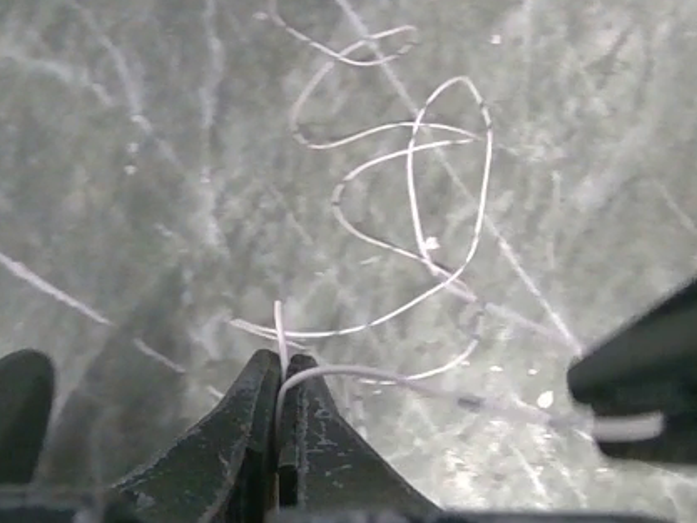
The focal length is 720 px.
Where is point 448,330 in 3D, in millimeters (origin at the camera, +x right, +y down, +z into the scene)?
(48, 33, 350)

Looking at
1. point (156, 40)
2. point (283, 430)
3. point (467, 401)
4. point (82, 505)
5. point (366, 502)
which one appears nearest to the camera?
point (82, 505)

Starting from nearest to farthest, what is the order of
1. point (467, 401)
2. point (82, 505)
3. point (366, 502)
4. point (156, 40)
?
point (82, 505) < point (366, 502) < point (156, 40) < point (467, 401)

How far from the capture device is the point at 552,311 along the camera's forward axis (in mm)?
350

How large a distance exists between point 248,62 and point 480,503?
24.1 cm

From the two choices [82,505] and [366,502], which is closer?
[82,505]

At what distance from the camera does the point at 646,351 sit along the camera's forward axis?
0.099 metres

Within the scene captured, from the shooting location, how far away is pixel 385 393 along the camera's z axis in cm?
35.2

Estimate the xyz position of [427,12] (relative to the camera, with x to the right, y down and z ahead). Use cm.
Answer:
(3.6, -11.4, 33.5)

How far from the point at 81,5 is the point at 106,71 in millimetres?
31

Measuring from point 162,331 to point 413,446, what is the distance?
13.5 cm

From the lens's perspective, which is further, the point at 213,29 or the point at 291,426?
the point at 213,29

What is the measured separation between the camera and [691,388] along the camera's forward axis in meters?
0.088

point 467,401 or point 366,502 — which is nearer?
point 366,502

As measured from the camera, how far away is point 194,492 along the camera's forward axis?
0.254 ft

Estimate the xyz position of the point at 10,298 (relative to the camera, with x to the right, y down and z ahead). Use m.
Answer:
(-0.163, 0.018, 0.341)

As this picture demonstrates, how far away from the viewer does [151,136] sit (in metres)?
0.336

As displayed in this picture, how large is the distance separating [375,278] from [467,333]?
0.052 m

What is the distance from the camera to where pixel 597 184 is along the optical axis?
345mm

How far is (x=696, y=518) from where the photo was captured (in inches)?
14.29

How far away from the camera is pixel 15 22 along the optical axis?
329 mm

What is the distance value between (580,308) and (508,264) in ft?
0.134

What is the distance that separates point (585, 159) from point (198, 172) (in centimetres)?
18.2
